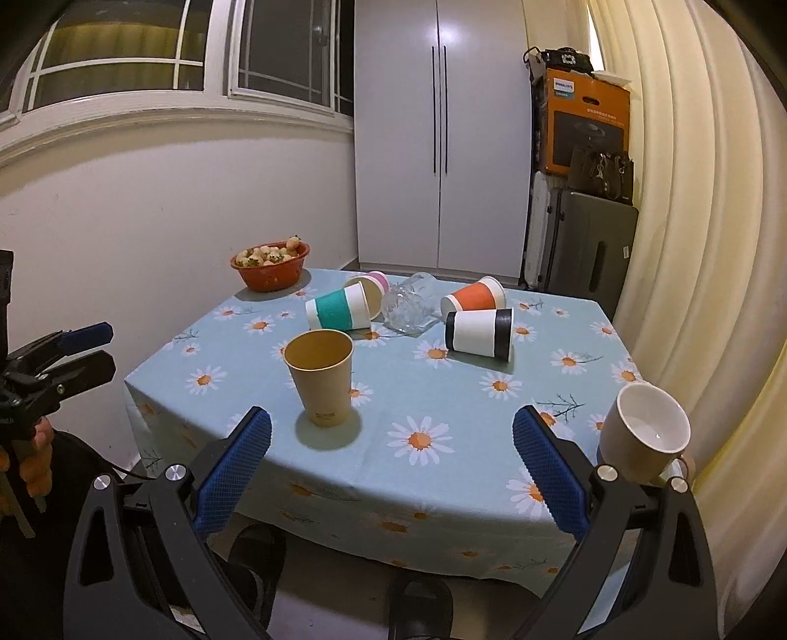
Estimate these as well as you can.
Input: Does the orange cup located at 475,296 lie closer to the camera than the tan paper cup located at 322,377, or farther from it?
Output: farther
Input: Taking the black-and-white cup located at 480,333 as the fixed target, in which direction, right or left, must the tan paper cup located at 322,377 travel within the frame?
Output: right
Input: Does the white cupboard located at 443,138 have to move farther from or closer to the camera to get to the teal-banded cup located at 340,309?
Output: closer
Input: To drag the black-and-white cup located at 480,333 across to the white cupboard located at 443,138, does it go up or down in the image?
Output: up
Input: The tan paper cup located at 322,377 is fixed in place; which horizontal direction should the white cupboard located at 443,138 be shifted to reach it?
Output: left
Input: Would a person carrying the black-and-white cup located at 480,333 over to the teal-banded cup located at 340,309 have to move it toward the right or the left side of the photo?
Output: left
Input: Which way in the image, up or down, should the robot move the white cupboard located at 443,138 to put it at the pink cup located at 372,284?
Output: down
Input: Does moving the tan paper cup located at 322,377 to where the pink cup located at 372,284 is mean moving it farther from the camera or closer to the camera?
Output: farther
